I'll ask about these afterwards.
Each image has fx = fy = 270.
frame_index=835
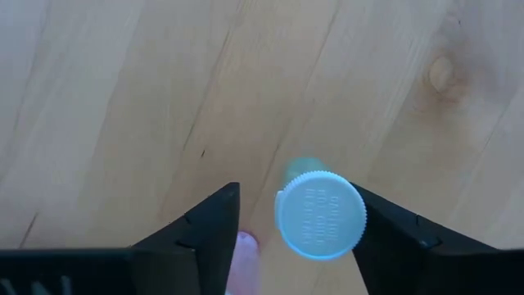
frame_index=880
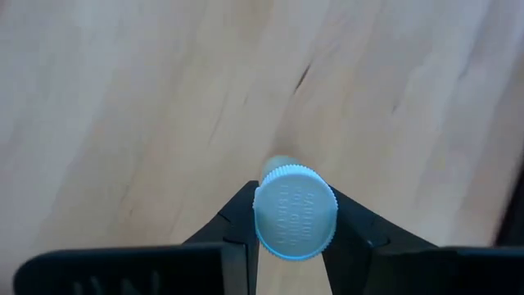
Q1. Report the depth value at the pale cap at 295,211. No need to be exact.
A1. approximately 0.08 meters

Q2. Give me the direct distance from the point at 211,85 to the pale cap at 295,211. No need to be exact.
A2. approximately 0.17 meters

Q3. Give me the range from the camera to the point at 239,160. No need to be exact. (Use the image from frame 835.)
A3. approximately 0.14 meters

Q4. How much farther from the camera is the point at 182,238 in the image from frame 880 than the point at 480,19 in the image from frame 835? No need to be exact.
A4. 0.10 meters

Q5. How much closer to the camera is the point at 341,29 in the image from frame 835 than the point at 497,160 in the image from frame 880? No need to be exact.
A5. 0.12 meters

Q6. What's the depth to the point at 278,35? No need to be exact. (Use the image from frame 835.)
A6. approximately 0.13 meters

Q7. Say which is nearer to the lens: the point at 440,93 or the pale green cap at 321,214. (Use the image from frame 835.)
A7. the pale green cap at 321,214

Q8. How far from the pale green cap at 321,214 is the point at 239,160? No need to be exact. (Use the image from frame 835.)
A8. approximately 0.08 meters

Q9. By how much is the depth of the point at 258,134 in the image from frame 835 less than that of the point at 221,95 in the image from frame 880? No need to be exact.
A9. 0.09 meters

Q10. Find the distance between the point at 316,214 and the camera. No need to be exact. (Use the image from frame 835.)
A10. approximately 0.07 meters

